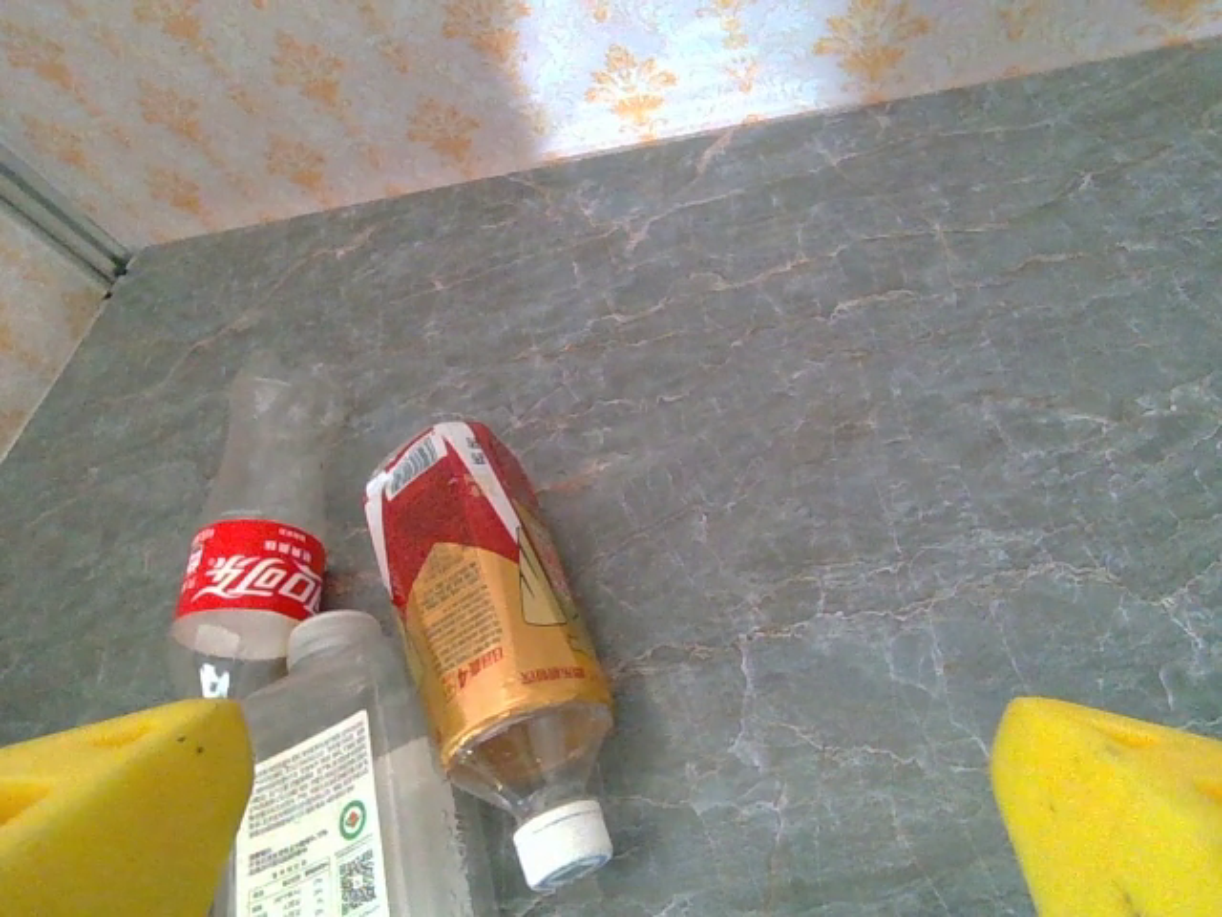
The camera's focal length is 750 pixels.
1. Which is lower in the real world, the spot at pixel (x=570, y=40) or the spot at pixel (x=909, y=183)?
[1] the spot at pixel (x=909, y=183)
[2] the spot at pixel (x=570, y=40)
[1]
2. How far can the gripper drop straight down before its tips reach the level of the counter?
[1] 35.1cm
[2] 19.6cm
[2]
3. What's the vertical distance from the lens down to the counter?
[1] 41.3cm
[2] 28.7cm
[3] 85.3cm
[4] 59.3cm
[2]
